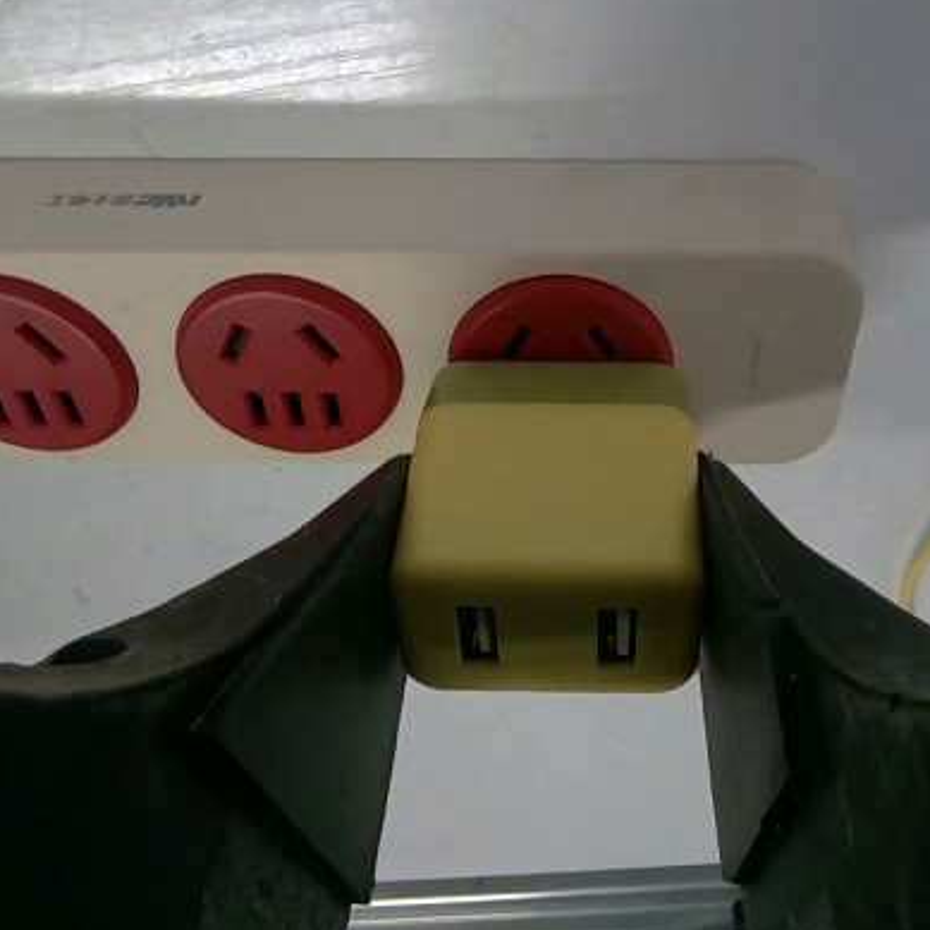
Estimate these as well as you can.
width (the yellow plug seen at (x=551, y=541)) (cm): 3.8
